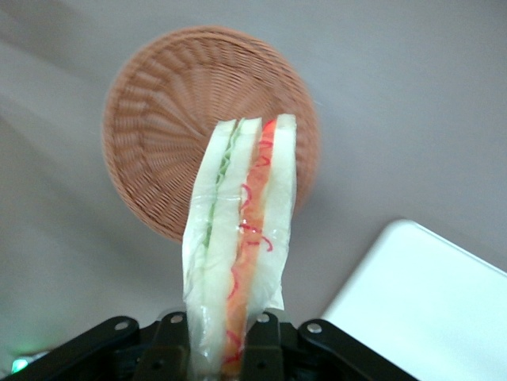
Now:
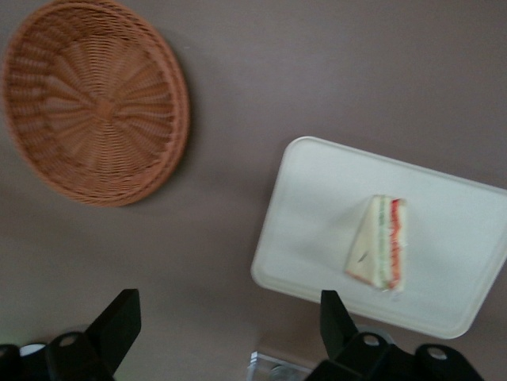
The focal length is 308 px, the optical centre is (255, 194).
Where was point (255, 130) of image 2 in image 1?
[362, 202]
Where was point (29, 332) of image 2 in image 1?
[54, 338]
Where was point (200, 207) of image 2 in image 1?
hidden
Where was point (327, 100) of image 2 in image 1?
[443, 192]
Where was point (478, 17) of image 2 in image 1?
out of view
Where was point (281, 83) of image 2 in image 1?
[404, 165]
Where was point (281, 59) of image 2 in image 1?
[412, 142]
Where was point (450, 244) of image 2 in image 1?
out of view
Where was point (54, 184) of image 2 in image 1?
[139, 210]
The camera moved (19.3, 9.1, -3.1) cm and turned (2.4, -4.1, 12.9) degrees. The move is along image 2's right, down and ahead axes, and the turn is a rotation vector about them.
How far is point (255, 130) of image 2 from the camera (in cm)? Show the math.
Same point in image 1: (362, 202)
Lens distortion: small
With the camera's turn undone = (362, 202) rotated by (-2.4, 4.1, -12.9) degrees = (388, 188)
Parallax in x = 388 − 255 = 133 px
Pixels from centre = 388 − 255 = 133 px
Depth = (focal length × move right − pixels from centre × move ahead) / parallax = (308 × 19.3 − 133 × (-3.1)) / 133 = (5944.4 − (-412.3)) / 133 = 6356.7 / 133 = 47.8 cm
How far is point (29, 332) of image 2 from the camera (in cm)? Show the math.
Same point in image 1: (54, 338)
Lens distortion: small
With the camera's turn undone = (54, 338) rotated by (-2.4, 4.1, -12.9) degrees = (117, 386)
Parallax in x = 117 − 29 = 88 px
Pixels from centre = 117 − 255 = -138 px
Depth = (focal length × move right − pixels from centre × move ahead) / parallax = (308 × 19.3 − (-138) × (-3.1)) / 88 = (5944.4 − 427.8) / 88 = 5516.6 / 88 = 62.7 cm
